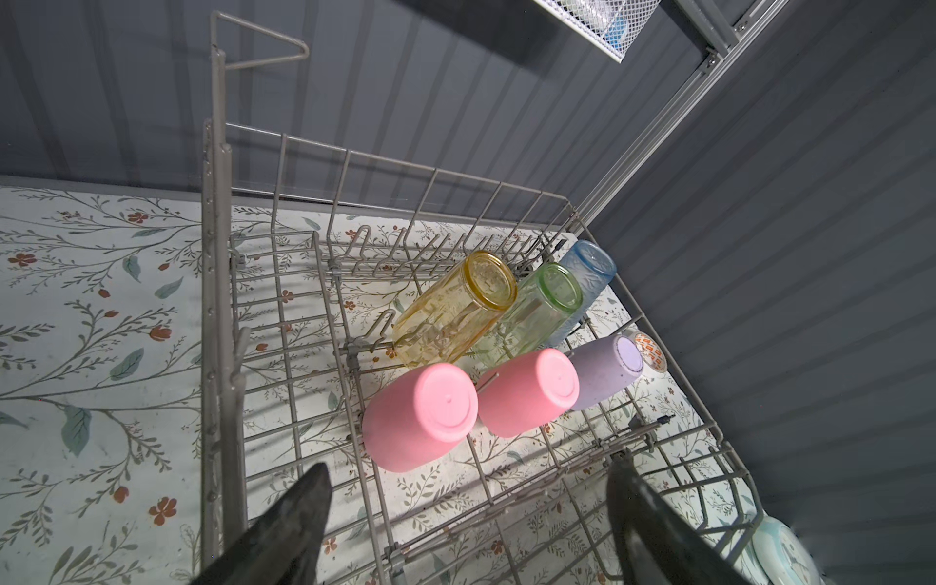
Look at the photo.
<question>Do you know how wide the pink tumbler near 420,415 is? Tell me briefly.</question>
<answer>Just about 2.6 inches.</answer>
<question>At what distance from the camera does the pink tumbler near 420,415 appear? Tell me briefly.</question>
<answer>Roughly 9.7 inches.</answer>
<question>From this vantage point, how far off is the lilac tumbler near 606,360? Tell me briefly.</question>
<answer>Looks like 16.1 inches.</answer>
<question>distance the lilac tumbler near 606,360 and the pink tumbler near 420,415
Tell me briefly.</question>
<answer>The distance is about 10.4 inches.</answer>
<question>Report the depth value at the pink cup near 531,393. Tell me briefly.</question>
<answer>I'd estimate 12.9 inches.</answer>
